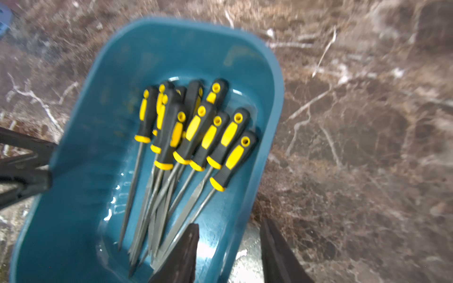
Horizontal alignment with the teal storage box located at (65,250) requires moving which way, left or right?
Left, that's it.
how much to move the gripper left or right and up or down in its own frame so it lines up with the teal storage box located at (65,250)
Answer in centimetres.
Move 15.3 centimetres to the left and 6.6 centimetres down.
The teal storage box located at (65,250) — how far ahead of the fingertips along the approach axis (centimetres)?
Around 2.8 centimetres to go.
